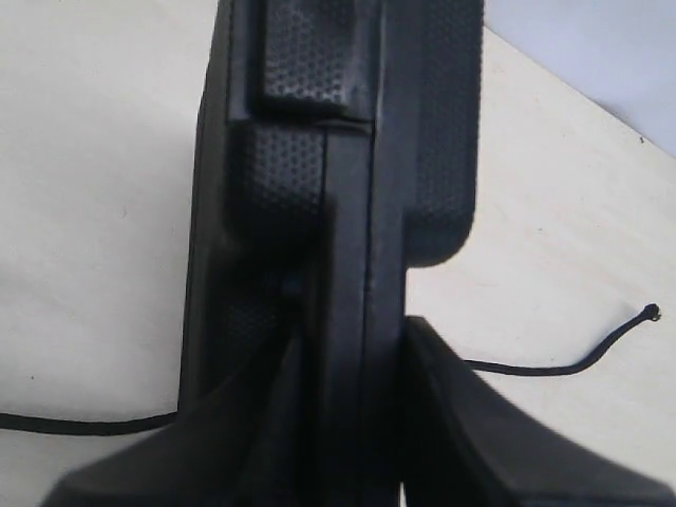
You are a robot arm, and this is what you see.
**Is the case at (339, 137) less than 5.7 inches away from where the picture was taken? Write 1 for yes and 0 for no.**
1

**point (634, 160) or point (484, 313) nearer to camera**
Point (484, 313).

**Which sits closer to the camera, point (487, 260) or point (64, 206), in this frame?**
Point (64, 206).

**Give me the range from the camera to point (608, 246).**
20.0 inches.

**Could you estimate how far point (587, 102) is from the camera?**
21.7 inches.

